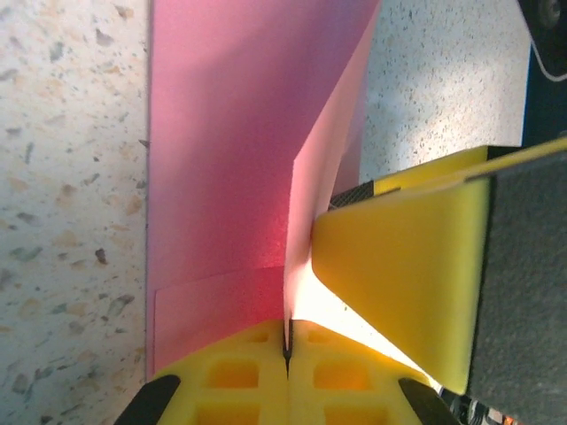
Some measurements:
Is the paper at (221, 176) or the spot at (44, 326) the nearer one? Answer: the spot at (44, 326)
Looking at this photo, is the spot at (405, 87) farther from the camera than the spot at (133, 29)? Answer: yep
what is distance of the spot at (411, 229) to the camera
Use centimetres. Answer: 6.1 cm
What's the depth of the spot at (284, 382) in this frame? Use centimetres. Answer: 6.3 cm
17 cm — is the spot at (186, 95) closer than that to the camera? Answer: yep
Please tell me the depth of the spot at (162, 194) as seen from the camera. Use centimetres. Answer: 8.0 cm
